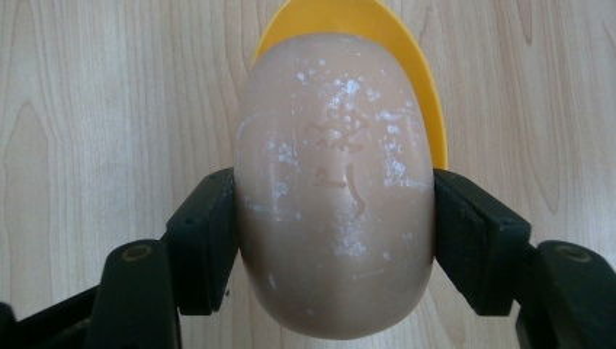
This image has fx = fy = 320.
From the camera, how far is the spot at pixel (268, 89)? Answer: Around 3.3 inches.
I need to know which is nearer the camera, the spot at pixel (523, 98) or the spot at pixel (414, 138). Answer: The spot at pixel (414, 138).
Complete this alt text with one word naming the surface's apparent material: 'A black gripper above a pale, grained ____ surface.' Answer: Wood
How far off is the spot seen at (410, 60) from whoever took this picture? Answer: Around 4.7 inches.
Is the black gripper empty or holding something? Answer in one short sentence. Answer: It is holding a smooth beige object.
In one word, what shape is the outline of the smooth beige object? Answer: Oval
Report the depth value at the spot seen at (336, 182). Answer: Around 3.0 inches.
